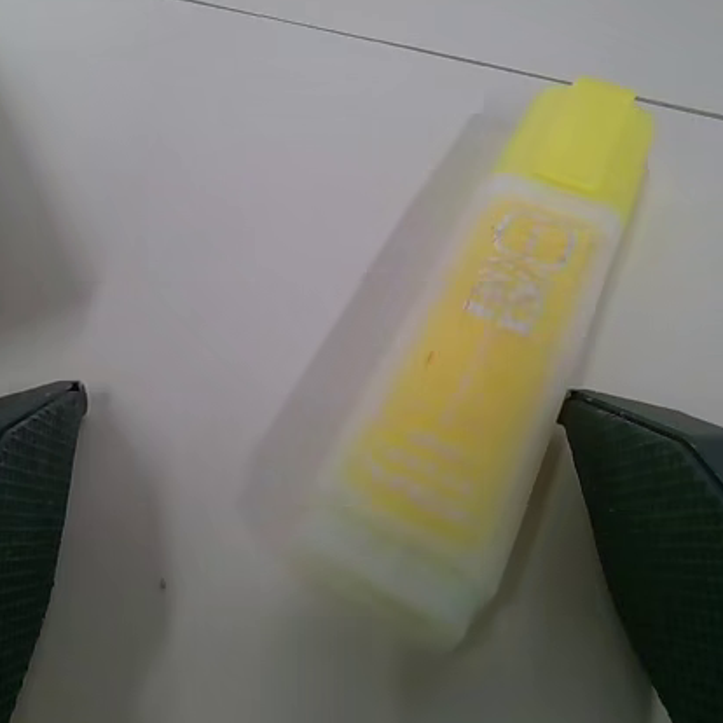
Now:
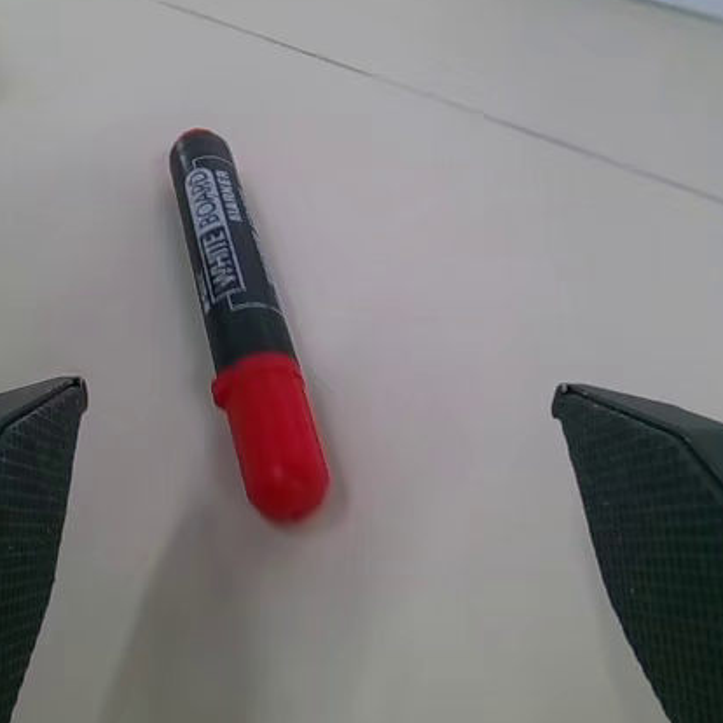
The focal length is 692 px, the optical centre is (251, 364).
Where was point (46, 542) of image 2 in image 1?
on the gripper
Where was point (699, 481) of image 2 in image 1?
on the gripper
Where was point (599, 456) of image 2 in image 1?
on the gripper
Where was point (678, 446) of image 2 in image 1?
on the gripper
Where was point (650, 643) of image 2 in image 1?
on the gripper
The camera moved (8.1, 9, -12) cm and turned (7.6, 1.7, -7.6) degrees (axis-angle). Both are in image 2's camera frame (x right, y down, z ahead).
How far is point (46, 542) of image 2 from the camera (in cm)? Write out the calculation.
Same point in image 1: it moves with the camera, so can't triangulate
Depth by eye ≈ 8.2 cm
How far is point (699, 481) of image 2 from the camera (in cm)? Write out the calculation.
Same point in image 1: it moves with the camera, so can't triangulate
Depth by eye ≈ 6.9 cm
